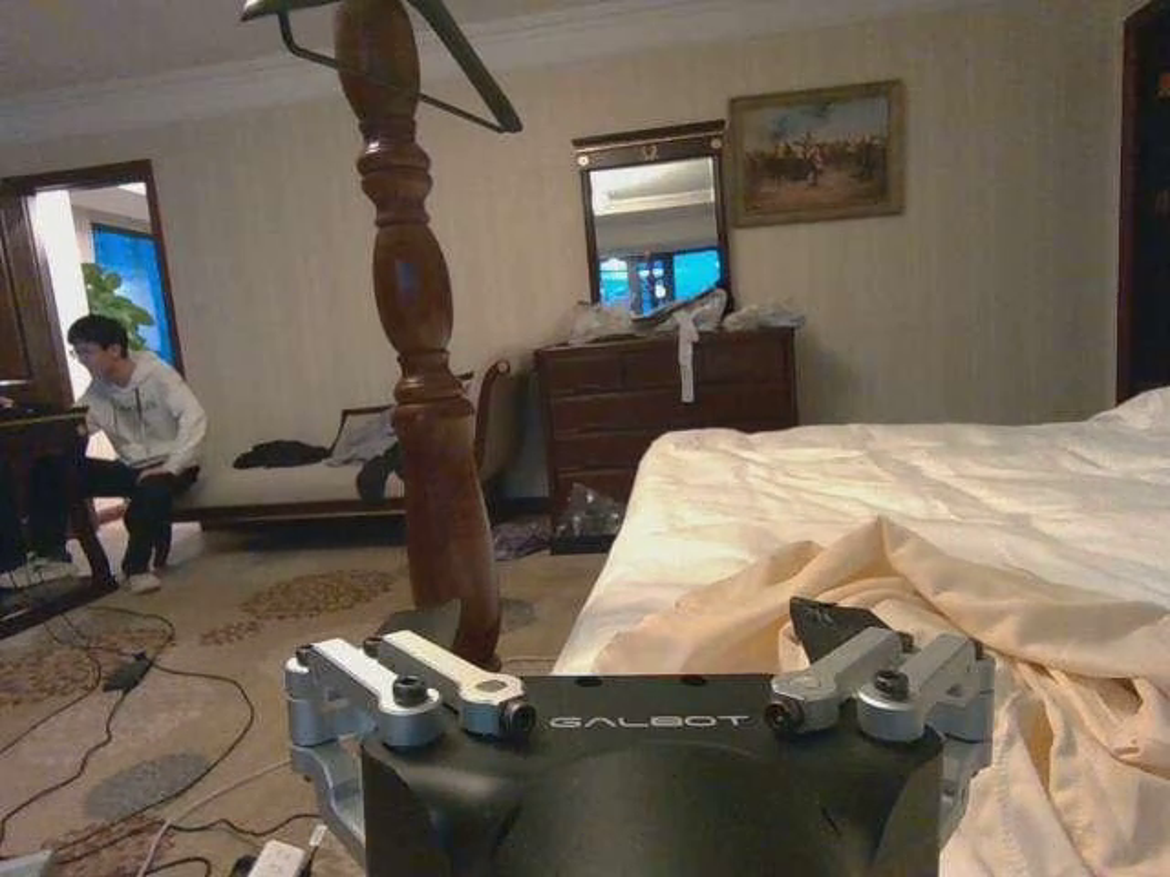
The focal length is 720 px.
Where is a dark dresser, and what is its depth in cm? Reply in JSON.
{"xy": [611, 393], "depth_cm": 333.3}
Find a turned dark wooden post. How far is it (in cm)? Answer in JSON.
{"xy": [448, 538], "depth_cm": 77.7}
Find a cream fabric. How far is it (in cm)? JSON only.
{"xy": [1070, 799], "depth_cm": 30.4}
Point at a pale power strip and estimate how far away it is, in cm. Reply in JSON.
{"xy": [278, 850], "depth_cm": 121.1}
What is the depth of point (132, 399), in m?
3.28
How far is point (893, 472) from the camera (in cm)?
121.9
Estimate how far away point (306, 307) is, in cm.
400.4
